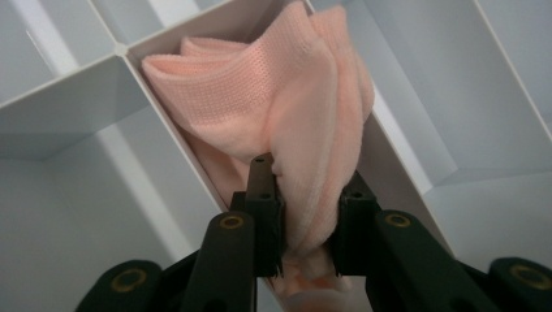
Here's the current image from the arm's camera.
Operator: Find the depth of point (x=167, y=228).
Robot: 12.7 cm
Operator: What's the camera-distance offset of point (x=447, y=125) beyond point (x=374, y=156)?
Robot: 3.9 cm
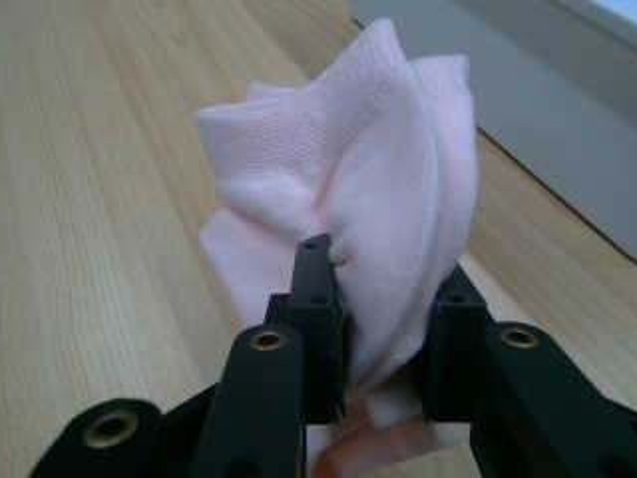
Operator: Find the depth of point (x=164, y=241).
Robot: 18.3 cm
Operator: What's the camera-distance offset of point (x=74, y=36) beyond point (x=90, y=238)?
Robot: 8.7 cm
